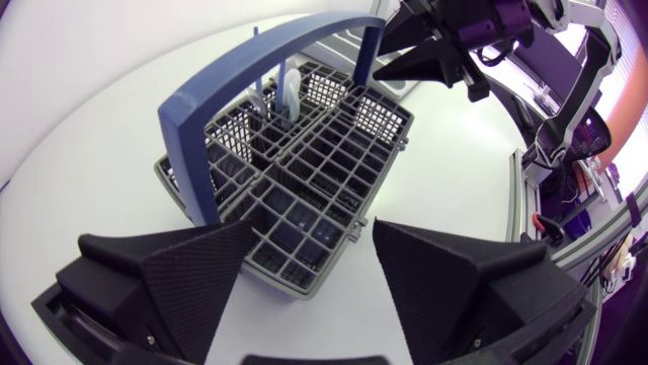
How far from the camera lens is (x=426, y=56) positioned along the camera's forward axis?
174mm

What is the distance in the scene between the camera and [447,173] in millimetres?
358

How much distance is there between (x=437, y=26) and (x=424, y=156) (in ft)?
0.80

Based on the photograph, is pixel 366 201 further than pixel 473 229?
No

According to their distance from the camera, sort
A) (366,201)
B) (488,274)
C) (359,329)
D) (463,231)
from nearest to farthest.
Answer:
(488,274) < (366,201) < (359,329) < (463,231)

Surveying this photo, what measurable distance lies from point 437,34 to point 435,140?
264 millimetres

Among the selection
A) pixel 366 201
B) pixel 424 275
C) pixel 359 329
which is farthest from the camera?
pixel 359 329

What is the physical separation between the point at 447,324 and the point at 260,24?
2.646 feet

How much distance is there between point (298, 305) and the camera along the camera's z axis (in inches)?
8.20

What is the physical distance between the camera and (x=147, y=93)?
36.9cm

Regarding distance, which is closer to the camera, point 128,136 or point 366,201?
point 366,201

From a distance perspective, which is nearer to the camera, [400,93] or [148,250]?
[148,250]

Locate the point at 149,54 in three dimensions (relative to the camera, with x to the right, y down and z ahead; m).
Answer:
(-0.441, -0.297, 0.442)

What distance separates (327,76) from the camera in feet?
0.77

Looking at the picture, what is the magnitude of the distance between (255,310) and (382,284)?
144 mm

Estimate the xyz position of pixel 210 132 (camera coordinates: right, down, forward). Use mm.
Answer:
(-88, -28, 178)

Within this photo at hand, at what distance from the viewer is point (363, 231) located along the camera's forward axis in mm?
273

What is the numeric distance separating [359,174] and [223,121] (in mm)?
126

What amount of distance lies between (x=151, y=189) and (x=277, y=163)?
0.719 feet

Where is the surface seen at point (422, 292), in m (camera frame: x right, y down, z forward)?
(0.035, 0.041, 0.060)

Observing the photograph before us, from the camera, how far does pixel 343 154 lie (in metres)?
0.18

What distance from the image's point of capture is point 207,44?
51.9cm

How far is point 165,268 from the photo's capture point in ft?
0.15
